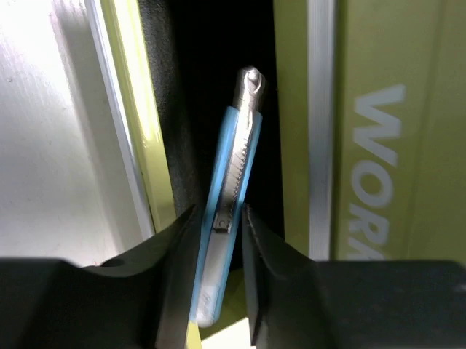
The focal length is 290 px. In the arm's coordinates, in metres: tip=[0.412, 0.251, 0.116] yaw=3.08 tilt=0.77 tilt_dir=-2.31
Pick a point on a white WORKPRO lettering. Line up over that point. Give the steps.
White WORKPRO lettering: at (374, 225)
Going straight down, the gripper lands at: (221, 210)
Gap right in the image ≈ 0.031 m
Gap up in the image ≈ 0.011 m, ignoring height (the point only appears below the landing spot because of the viewpoint)
Image right, in the arm's axes = (cos(yaw), sin(yaw)) = (cos(3.08), sin(3.08)) = (-0.998, 0.062)
Image up, in the arm's axes = (-sin(yaw), cos(yaw)) = (-0.062, -0.998)
Move = gap right · image right + gap up · image up = 0.031 · (-0.998, 0.062) + 0.011 · (-0.062, -0.998) = (-0.032, -0.009) m
Goal = tip + move = (0.412, 0.251) + (-0.032, -0.009) = (0.380, 0.242) m
Length of the move = √((-0.032)² + (-0.009)²) = 0.033 m
Already lined up (within 0.02 m)? 0.033 ≥ 0.02, so no
